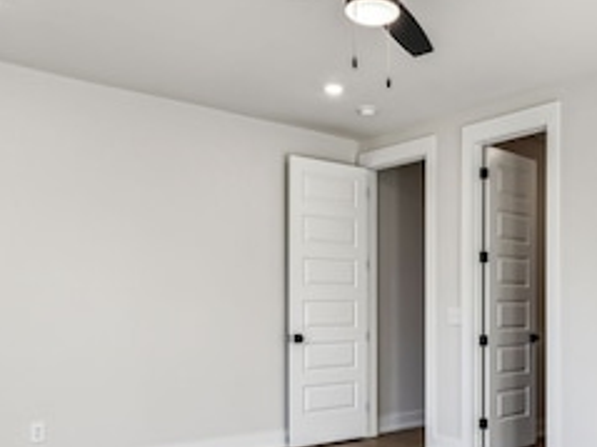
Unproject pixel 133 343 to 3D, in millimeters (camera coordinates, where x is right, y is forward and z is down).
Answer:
(-1168, 5155, 917)

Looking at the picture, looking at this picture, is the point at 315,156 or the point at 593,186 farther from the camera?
the point at 315,156

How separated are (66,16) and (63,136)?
1.17 m

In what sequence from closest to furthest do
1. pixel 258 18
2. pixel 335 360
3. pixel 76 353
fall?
pixel 258 18
pixel 76 353
pixel 335 360

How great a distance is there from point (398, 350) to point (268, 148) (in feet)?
7.50

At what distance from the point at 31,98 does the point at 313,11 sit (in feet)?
7.25

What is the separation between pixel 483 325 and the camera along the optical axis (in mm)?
5042

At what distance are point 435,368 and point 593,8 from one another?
2.97 meters

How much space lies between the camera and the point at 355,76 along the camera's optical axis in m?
4.71

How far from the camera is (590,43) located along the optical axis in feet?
12.7

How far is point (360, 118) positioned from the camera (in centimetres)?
578

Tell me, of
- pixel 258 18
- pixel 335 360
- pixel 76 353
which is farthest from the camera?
pixel 335 360

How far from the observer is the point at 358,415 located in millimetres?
5981

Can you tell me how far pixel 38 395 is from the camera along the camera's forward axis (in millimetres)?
4752

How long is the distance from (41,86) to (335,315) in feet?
9.19

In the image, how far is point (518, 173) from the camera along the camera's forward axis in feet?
18.0

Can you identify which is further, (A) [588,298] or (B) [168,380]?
(B) [168,380]

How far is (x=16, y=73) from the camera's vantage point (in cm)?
495

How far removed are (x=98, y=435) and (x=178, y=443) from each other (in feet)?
1.96

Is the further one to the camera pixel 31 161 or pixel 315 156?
pixel 315 156

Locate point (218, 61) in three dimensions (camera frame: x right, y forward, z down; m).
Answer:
(-0.45, 4.61, -0.99)

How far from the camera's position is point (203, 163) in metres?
5.61

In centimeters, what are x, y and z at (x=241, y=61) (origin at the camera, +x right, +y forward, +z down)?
(-31, 458, -99)
